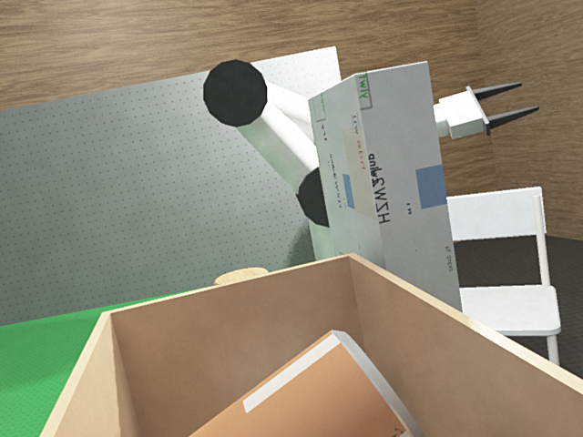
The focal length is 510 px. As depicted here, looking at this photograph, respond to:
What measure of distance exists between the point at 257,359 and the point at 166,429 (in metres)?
0.088

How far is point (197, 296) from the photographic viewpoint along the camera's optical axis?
38.8cm

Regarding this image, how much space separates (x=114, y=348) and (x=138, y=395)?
0.049 metres

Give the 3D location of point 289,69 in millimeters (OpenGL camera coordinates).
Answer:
(-4, 290, -992)

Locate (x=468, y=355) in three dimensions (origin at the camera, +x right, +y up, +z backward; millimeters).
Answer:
(85, -66, -245)

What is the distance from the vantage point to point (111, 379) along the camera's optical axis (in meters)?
0.335

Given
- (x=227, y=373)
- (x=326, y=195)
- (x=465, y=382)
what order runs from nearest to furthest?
1. (x=465, y=382)
2. (x=227, y=373)
3. (x=326, y=195)

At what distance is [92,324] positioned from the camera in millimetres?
947

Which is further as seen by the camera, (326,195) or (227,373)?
(326,195)

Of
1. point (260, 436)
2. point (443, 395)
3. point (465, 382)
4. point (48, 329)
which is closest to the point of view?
point (260, 436)

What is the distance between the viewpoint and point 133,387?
386 mm

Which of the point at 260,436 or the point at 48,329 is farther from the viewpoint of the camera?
the point at 48,329

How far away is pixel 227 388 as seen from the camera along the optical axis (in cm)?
40.2

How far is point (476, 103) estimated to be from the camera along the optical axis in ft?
2.705

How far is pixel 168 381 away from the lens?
0.391m

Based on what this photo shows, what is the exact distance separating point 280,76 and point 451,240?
0.685 meters

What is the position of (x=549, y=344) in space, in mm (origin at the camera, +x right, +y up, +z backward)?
(836, -408, -1650)

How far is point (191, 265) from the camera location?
1.047 metres

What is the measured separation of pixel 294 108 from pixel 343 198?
13.94 inches

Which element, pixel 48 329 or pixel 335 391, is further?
pixel 48 329

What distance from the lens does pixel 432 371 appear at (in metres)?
0.293

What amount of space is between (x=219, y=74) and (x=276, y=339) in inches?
18.05

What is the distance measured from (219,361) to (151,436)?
7.7 cm
